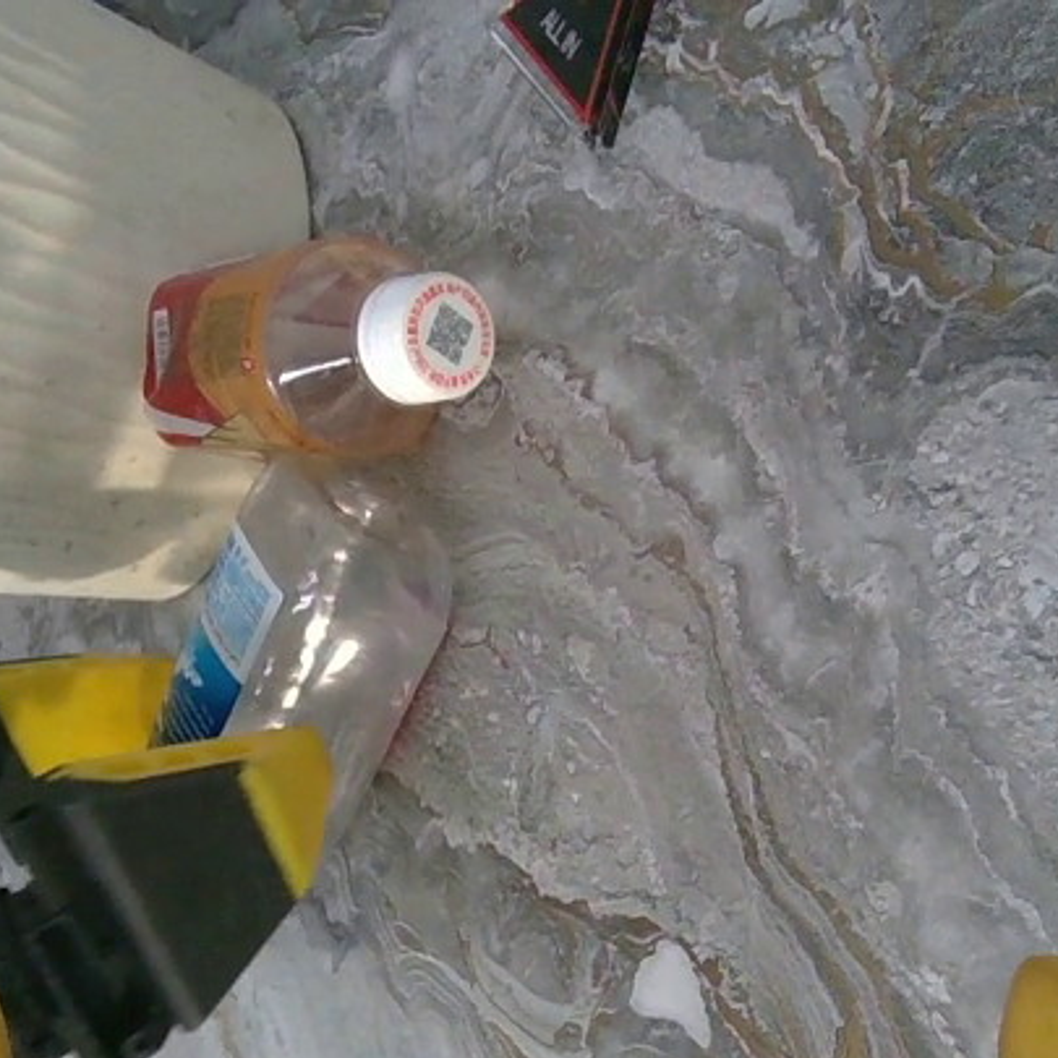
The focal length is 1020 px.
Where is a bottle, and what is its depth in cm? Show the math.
Position in the image: (325, 346)
Opposite edges: (318, 241), (318, 453)
Apparent size = 453 - 241 = 212 px
True size ≈ 5.4 cm
Depth = focal length * true size / apparent size = 1020 * 5.4 / 212 = 26.0 cm
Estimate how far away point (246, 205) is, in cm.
35.3
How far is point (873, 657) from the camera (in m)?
0.179
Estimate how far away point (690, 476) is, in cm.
21.6
